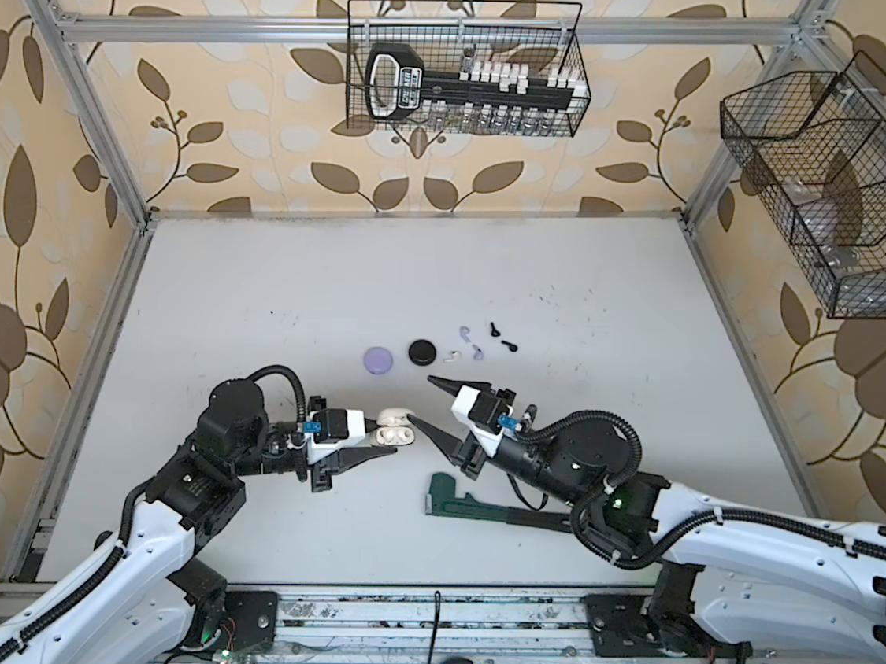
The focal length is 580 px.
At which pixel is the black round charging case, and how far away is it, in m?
(422, 352), 1.006 m
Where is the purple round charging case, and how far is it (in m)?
(376, 360), 1.004 m
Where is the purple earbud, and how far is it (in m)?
(465, 330), 1.042 m
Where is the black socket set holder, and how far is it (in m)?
(480, 95), 0.844 m
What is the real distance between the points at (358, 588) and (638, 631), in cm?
36.2
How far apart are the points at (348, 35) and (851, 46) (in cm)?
74.7
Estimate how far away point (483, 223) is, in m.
1.218
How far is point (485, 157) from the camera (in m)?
1.153
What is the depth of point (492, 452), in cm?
63.1
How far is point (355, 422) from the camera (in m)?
0.602
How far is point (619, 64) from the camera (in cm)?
99.2
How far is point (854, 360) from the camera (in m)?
0.882
